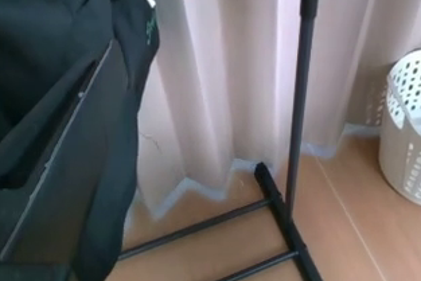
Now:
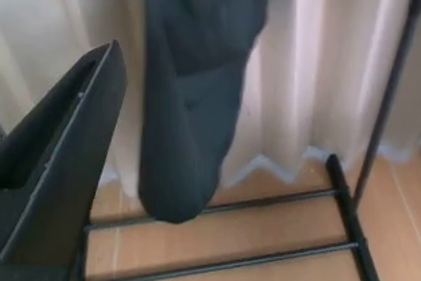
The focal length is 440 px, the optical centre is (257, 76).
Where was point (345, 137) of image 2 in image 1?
[267, 143]
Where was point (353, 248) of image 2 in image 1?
[294, 256]
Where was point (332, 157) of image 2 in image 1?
[260, 166]
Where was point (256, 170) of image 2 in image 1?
[183, 195]
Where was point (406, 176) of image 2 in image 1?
[336, 170]
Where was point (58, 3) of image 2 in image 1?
out of view
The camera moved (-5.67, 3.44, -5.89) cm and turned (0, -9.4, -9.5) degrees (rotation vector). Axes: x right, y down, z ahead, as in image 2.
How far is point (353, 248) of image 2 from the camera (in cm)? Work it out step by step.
Same point in image 1: (294, 256)
Lens distortion: small
Corrected for the turn = (294, 256) rotated by (0, 9.4, 9.5) degrees = (337, 270)
Parallax in y = 270 - 248 = 22 px
Pixels from centre = 270 - 76 = 194 px
Depth = (focal length * move down - pixels from centre * move ahead) / parallax = (440 * 3.44 - 194 * (-5.89)) / 22 = (1513.6 - (-1142.66)) / 22 = 2656.26 / 22 = 120.7 cm
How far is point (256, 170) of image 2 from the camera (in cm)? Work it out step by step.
Same point in image 1: (183, 195)
Lens distortion: small
Corrected for the turn = (183, 195) rotated by (0, 9.4, 9.5) degrees = (237, 185)
Parallax in x = 237 - 256 = -19 px
Pixels from centre = 237 - 257 = -20 px
Depth = (focal length * move right - pixels from centre * move ahead) / parallax = (440 * (-5.67) - (-20) * (-5.89)) / (-19) = (-2494.8 - 117.8) / (-19) = -2612.6 / (-19) = 137.5 cm
